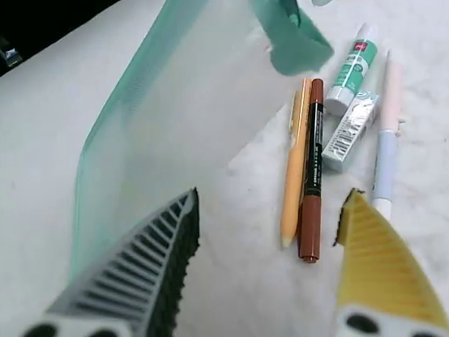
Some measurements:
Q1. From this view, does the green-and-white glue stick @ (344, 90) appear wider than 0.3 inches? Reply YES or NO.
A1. YES

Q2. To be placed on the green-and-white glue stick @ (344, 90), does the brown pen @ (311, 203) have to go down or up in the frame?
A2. Up

